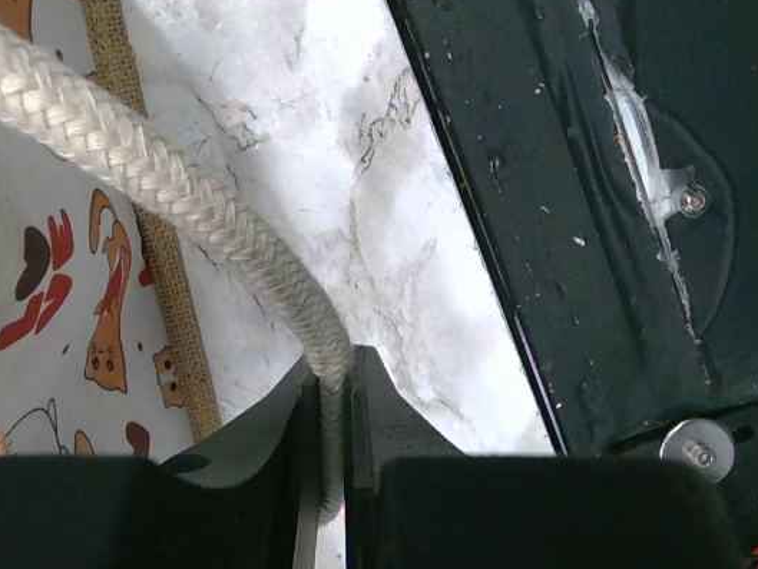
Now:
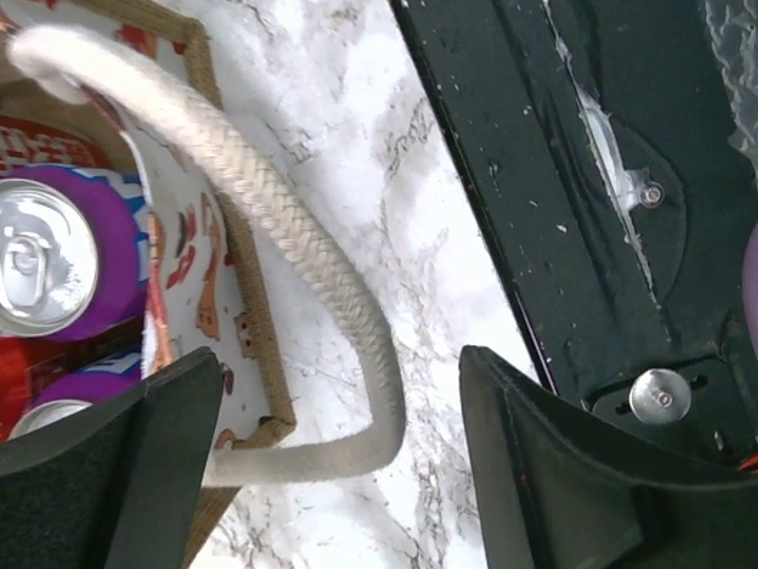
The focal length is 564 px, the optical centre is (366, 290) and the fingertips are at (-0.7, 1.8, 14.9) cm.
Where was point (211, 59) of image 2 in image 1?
[120, 6]
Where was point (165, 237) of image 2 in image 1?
out of view
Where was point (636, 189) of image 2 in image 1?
[675, 194]
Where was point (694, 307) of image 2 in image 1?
[739, 341]
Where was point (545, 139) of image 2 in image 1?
[561, 127]
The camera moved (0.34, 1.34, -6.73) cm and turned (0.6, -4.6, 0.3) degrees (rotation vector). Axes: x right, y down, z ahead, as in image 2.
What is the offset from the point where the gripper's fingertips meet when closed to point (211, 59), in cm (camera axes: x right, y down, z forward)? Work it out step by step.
Match in image 1: (120, 6)
Lens distortion: small
Without the rotation = (120, 6) rotated by (-0.6, 4.6, -0.3) degrees = (172, 23)
Parallax in x = 172 - 211 = -39 px
Pixels from centre = 172 - 366 = -194 px
Depth = (focal length · move right - pixels from centre · move ahead) / parallax = (564 · 0.34 - (-194) · (-6.73)) / (-39) = (191.76 - 1305.62) / (-39) = -1113.86 / (-39) = 28.6 cm
Right of the camera = (x - centre x) · depth / focal length = (211 - 366) · 28.6 / 564 = -7.9 cm
Down from the camera = (y - centre y) · depth / focal length = (59 - 290) · 28.6 / 564 = -11.7 cm
Offset = (right, down, depth) - fingertips = (-7.9, -11.7, 28.6) - (-0.7, 1.8, 14.9) = (-7.2, -13.5, 13.7) cm
Between the fingers? no
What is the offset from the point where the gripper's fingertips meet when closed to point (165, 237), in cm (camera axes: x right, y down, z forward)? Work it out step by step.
Match in image 1: out of view, so can't triangulate
Depth by eye ≈ 15.9 cm
Right of the camera = (x - centre x) · depth / focal length = (165 - 366) · 15.9 / 564 = -5.7 cm
Down from the camera = (y - centre y) · depth / focal length = (237 - 290) · 15.9 / 564 = -1.5 cm
Offset = (right, down, depth) - fingertips = (-5.7, -1.5, 15.9) - (-0.7, 1.8, 14.9) = (-5.0, -3.3, 1.0) cm
Between the fingers? no
